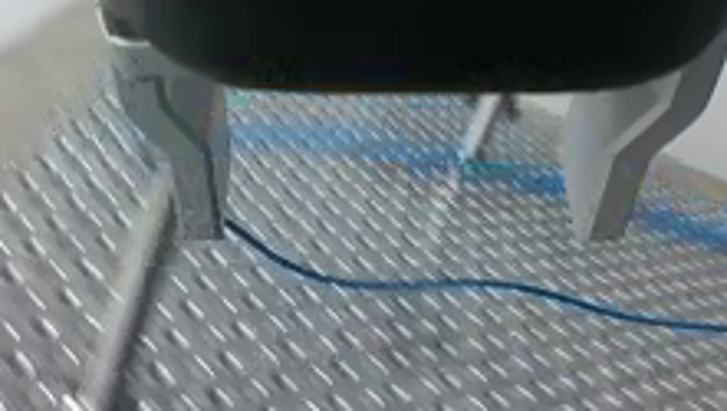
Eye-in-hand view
The z-distance from the camera to the thin metal post at (129, 284) is 0.275m.
Along the camera's viewing axis, the spot at pixel (67, 389) is 0.308m out.
Of the two, the spot at pixel (254, 166) and the spot at pixel (712, 185), the farther is the spot at pixel (712, 185).
The camera's distance to the spot at pixel (370, 392) comes out to 0.363m.
Of the spot at pixel (251, 284) and the spot at pixel (449, 133), the one in front from the camera's view is the spot at pixel (251, 284).
